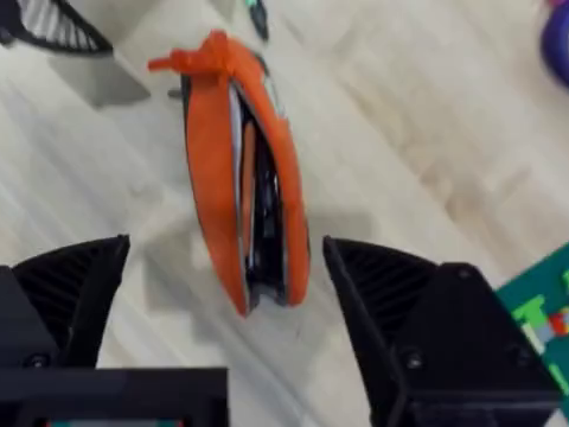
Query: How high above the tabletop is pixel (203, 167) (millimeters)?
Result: 58
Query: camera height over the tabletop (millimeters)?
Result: 405
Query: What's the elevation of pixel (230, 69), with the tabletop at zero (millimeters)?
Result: 100
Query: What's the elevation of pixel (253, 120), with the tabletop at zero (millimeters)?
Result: 85
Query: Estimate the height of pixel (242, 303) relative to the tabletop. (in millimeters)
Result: 59
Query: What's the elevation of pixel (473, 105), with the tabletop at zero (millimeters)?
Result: 0
